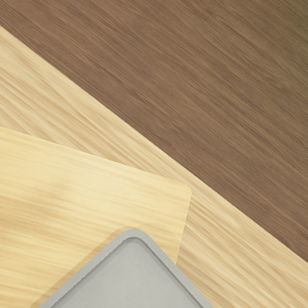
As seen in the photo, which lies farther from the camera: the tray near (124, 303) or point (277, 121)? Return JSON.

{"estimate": "point (277, 121)"}

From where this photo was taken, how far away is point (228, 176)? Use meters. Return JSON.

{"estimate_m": 1.30}

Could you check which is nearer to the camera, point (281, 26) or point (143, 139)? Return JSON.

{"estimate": "point (143, 139)"}

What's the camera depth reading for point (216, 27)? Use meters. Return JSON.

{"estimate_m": 1.49}

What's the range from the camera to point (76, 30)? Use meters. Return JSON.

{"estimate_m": 1.36}

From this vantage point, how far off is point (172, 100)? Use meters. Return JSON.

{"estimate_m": 1.35}

